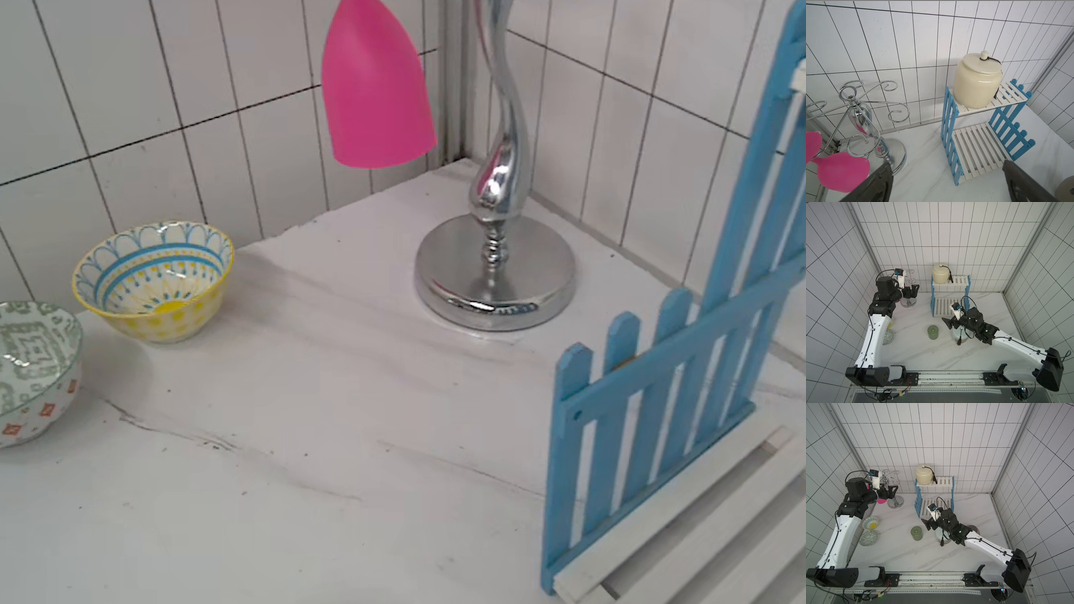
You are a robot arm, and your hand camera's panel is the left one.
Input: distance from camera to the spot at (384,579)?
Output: 417 mm.
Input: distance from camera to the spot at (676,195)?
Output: 622 mm.
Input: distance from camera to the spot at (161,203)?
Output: 685 mm.
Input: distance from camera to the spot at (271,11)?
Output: 668 mm.
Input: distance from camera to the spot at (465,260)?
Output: 637 mm.
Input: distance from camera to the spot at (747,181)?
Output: 317 mm.
